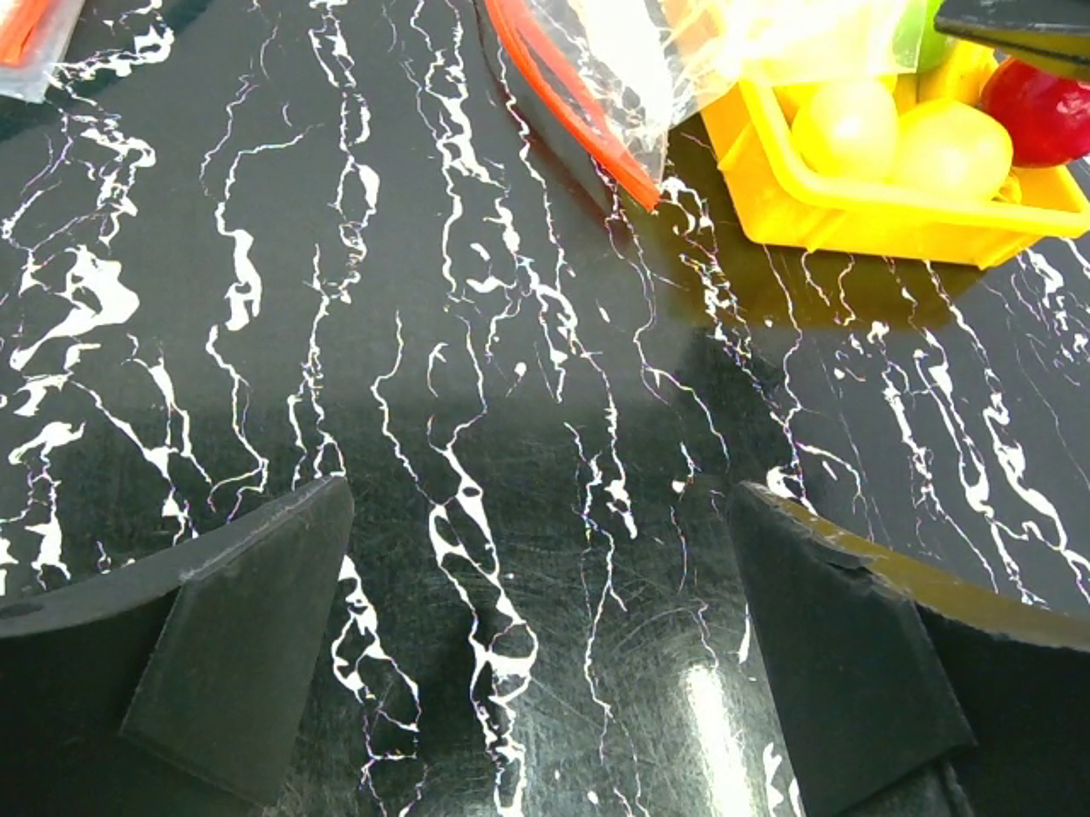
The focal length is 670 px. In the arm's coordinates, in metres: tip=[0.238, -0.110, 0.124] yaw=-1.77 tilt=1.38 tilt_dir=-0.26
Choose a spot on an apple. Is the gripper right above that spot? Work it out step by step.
Apple: at (1043, 109)
Where the gripper would land: (444, 611)
Gap right in the image ≈ 0.316 m
Gap up in the image ≈ 0.297 m
Image right, in the arm's axes = (cos(yaw), sin(yaw)) = (cos(-1.77), sin(-1.77)) = (-0.198, -0.980)
Image up, in the arm's axes = (-sin(yaw), cos(yaw)) = (0.980, -0.198)
Move = gap right × image right + gap up × image up = 0.316 × (-0.198, -0.980) + 0.297 × (0.980, -0.198) = (0.228, -0.368) m
Goal = tip + move = (0.238, -0.110) + (0.228, -0.368) = (0.466, -0.478) m
Length of the move = √(0.228² + (-0.368)²) = 0.433 m
Lined up (within 0.02 m)? 0.433 ≥ 0.02, so no
